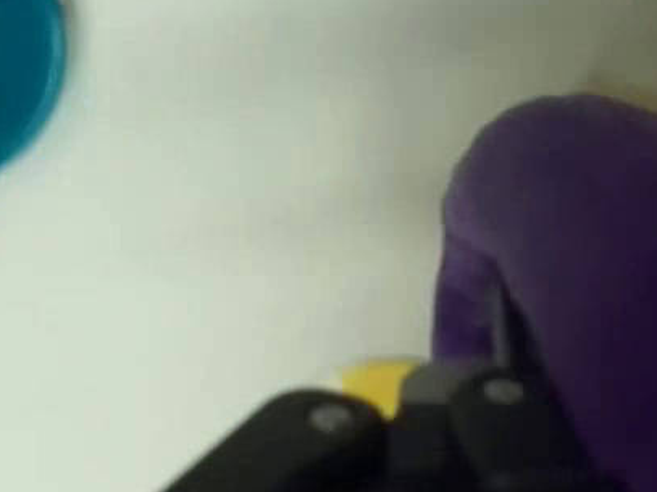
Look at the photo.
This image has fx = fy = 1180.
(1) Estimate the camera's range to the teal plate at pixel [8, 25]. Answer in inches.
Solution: 12.8
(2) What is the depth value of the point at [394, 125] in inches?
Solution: 13.0
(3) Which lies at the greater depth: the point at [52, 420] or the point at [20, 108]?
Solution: point at [52, 420]
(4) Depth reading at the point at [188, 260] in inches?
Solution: 14.3
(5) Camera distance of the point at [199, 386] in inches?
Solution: 15.2
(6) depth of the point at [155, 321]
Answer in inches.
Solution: 14.8
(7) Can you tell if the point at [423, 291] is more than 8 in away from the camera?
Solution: yes
